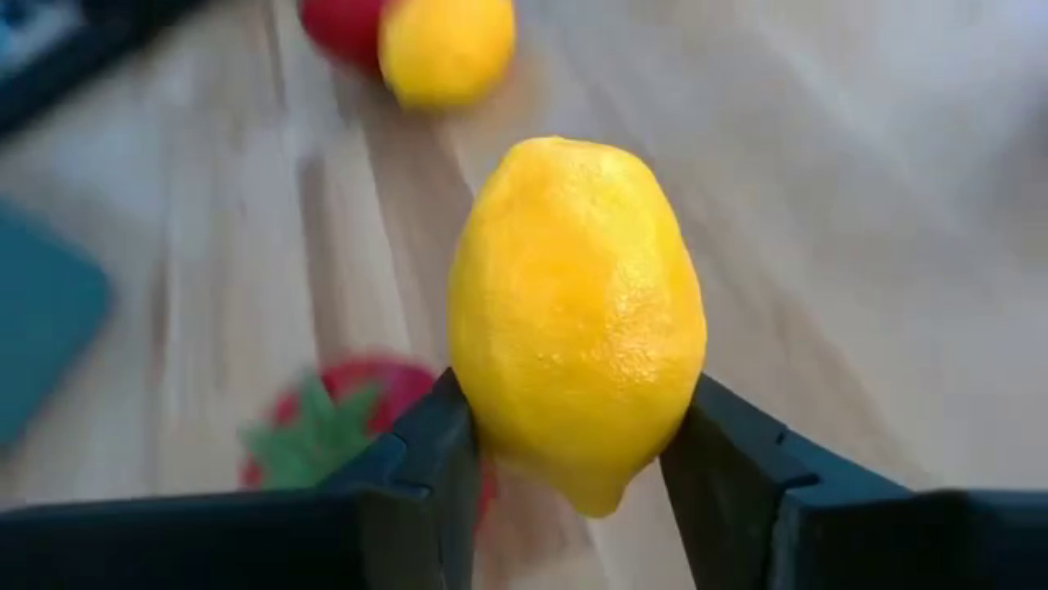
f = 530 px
**A shout from the camera bounces off each object. Which of the red fruit seen at x=347, y=46 or the yellow fruit seen at x=577, y=320 sends its echo back slower?**
The red fruit

**Would an on-camera flash light the red fruit seen at x=347, y=46 more strongly than the yellow fruit seen at x=577, y=320?**
No

**If sunlight bounced off a mirror at the red fruit seen at x=347, y=46 and landed on the yellow fruit seen at x=577, y=320, which way in the frame would the reflected light travel, right or left?**
Right

**One person says the yellow fruit seen at x=577, y=320 is left of the red fruit seen at x=347, y=46 in the camera view; another says right. Which word did the mistaken person use: right or left?**
Left

